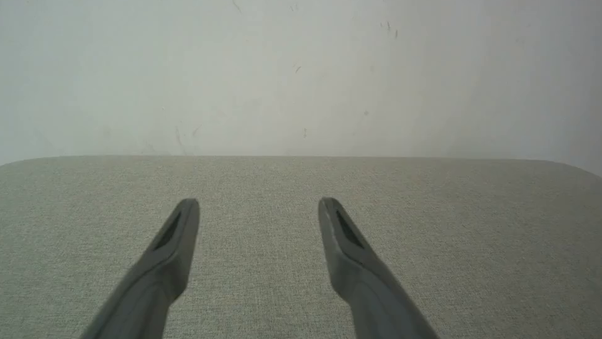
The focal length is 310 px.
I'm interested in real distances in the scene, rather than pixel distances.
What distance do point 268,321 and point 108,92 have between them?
1.732 ft

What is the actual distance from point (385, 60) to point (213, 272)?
0.512 meters

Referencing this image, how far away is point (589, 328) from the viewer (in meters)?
0.262

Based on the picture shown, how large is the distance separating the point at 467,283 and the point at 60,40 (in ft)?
2.227

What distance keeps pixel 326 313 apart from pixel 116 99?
541 mm

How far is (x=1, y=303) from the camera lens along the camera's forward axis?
214mm

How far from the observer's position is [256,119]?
2.029ft

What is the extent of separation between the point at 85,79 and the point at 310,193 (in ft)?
1.548

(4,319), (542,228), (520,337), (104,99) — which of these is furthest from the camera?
(104,99)

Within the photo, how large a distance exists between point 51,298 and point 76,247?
5.6 cm

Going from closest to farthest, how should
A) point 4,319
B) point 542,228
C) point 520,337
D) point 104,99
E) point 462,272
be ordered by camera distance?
point 4,319, point 520,337, point 462,272, point 542,228, point 104,99

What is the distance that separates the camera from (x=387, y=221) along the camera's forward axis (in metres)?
0.348

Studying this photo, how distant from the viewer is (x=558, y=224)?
385 mm

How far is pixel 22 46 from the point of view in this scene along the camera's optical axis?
47.7 centimetres

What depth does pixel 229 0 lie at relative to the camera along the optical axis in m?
0.504

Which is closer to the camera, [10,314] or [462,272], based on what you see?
[10,314]

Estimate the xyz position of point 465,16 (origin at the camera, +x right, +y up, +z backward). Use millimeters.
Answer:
(302, 284, -590)

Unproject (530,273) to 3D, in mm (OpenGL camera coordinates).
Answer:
(211, -96, -303)

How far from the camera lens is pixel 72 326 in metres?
0.207

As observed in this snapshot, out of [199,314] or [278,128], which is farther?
[278,128]

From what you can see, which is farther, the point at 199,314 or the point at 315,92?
the point at 315,92

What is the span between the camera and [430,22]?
23.03 inches

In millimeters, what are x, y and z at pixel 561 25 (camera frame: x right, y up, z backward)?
(513, 285, -634)
